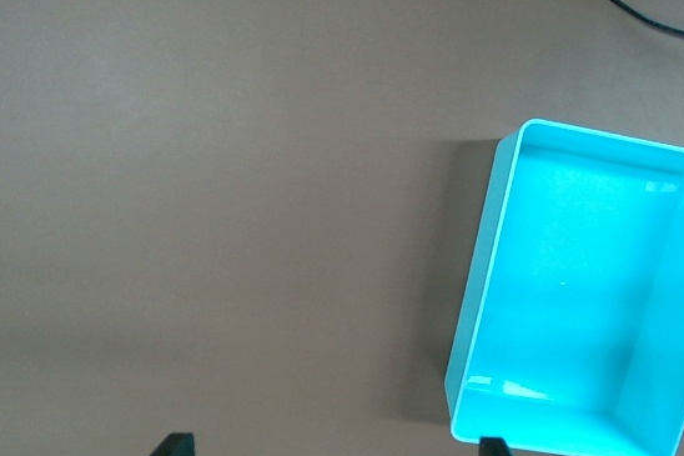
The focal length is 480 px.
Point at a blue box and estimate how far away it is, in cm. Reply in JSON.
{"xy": [612, 242], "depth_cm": 55.4}
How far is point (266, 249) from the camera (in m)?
0.547
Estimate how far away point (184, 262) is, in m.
0.547
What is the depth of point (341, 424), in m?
0.591
